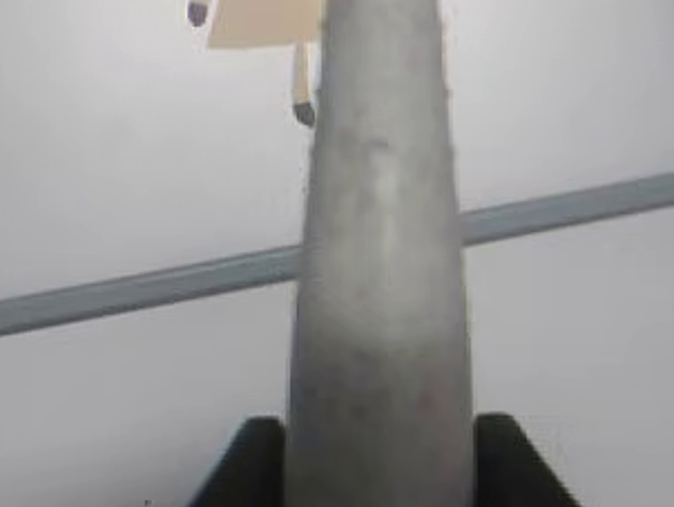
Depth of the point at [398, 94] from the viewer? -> 4.4 inches.
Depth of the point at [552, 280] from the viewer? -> 12.4 inches.
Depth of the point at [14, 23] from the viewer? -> 12.0 inches.
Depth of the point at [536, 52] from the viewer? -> 12.1 inches.
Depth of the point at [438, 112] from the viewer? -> 4.5 inches.
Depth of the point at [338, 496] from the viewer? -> 3.8 inches.
